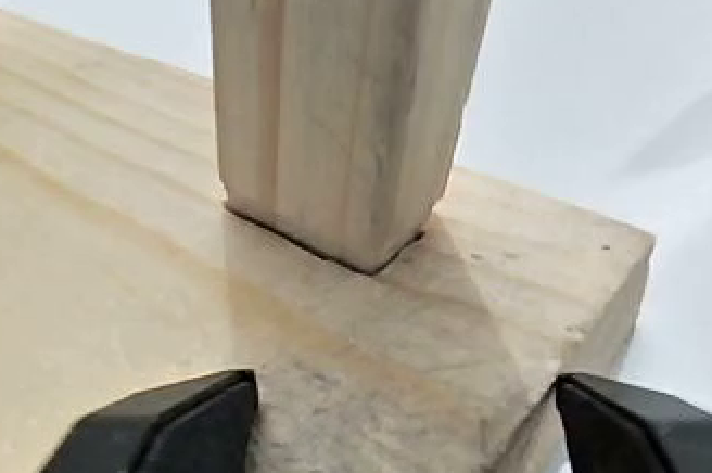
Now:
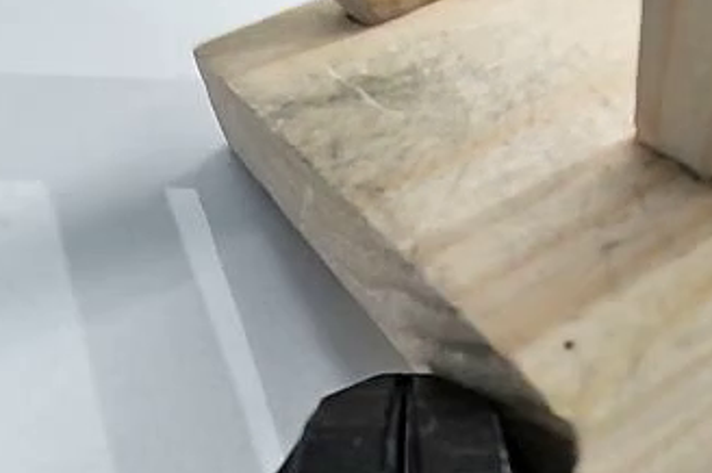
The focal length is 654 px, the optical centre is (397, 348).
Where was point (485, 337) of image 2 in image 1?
moved
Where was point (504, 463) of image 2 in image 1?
on the gripper
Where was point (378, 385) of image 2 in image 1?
on the gripper
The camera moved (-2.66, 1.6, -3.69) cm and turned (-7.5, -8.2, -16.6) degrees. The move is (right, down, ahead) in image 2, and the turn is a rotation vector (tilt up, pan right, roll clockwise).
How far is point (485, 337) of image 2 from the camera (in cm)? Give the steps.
In image 1: it moved, so can't triangulate
Estimated depth ≈ 7.4 cm
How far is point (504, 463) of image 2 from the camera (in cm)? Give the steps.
In image 1: it moves with the camera, so can't triangulate
Estimated depth ≈ 6.8 cm
